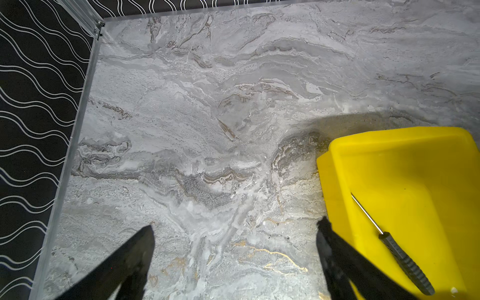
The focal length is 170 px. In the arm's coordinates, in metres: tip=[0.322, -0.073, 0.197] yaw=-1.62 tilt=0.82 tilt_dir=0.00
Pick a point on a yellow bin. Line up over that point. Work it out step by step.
Yellow bin: pixel (409, 172)
Where the gripper would land: (244, 219)
Gap right in the picture ≈ 0.270 m
Gap up in the picture ≈ 0.068 m
Picture right, in the arm's axes = (cos(yaw), sin(yaw)) = (cos(-1.62), sin(-1.62)) = (-0.049, -0.999)
Picture up, in the arm's axes = (-sin(yaw), cos(yaw)) = (0.999, -0.049)
Move = gap right * picture right + gap up * picture up = 0.270 * (-0.049, -0.999) + 0.068 * (0.999, -0.049) = (0.055, -0.273) m
Goal = tip + move = (0.322, -0.073) + (0.055, -0.273) = (0.377, -0.346) m
Length of the move = sqrt(0.055^2 + (-0.273)^2) = 0.278 m
Already lined up (within 0.02 m)? 0.278 >= 0.02, so no
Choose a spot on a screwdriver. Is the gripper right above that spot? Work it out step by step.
Screwdriver: pixel (412, 270)
Where the gripper would land: (244, 219)
Gap right in the picture ≈ 0.222 m
Gap up in the picture ≈ -0.056 m
Picture right, in the arm's axes = (cos(yaw), sin(yaw)) = (cos(-1.62), sin(-1.62)) = (-0.049, -0.999)
Picture up, in the arm's axes = (-sin(yaw), cos(yaw)) = (0.999, -0.049)
Move = gap right * picture right + gap up * picture up = 0.222 * (-0.049, -0.999) + (-0.056) * (0.999, -0.049) = (-0.067, -0.219) m
Goal = tip + move = (0.322, -0.073) + (-0.067, -0.219) = (0.255, -0.292) m
Length of the move = sqrt((-0.067)^2 + (-0.219)^2) = 0.229 m
Lined up (within 0.02 m)? 0.229 >= 0.02, so no
